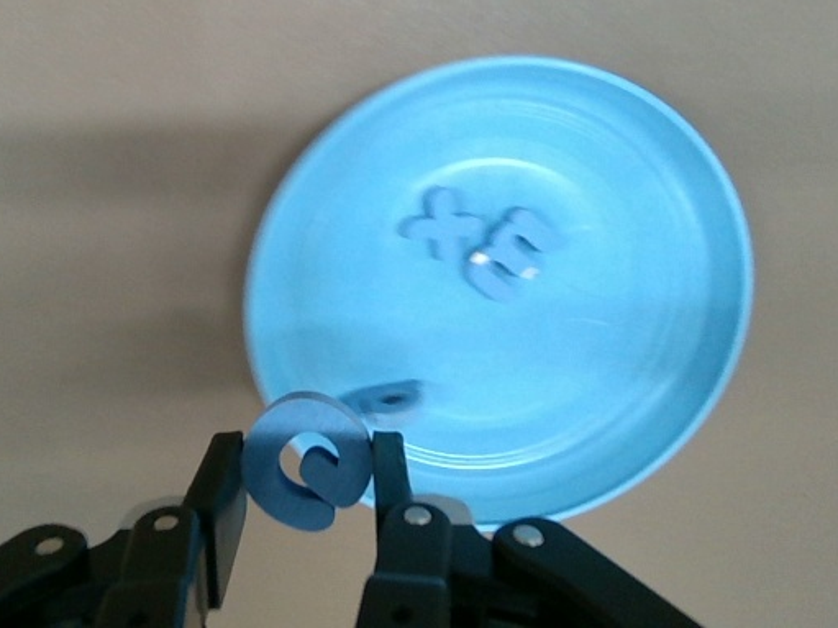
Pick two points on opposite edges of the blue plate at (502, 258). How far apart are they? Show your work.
Physical size ≈ 19.5 cm
Edges: (305, 154), (714, 403)
Apparent size = √((714 − 305)² + (403 − 154)²) = 479 px
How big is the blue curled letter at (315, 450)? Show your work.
Physical size ≈ 3.2 cm
Edges: (260, 506), (353, 413)
Apparent size = √((353 − 260)² + (506 − 413)²) = 132 px
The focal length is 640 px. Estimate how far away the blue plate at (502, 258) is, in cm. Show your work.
Distance from the camera = focal length × physical size ÷ apparent size = 640 × 19.5 ÷ 479 = 26.1 cm
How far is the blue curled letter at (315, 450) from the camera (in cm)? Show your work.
Distance from the camera = focal length × physical size ÷ apparent size = 640 × 3.2 ÷ 132 = 15.5 cm
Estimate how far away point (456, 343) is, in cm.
27.2
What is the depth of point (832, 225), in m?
0.268
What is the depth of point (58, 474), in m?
0.287
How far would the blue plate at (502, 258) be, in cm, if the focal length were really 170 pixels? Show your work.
Distance from the camera = focal length × physical size ÷ apparent size = 170 × 19.5 ÷ 479 = 6.9 cm
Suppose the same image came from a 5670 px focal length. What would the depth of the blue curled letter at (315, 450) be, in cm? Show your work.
Distance from the camera = focal length × physical size ÷ apparent size = 5670 × 3.2 ÷ 132 = 137.5 cm
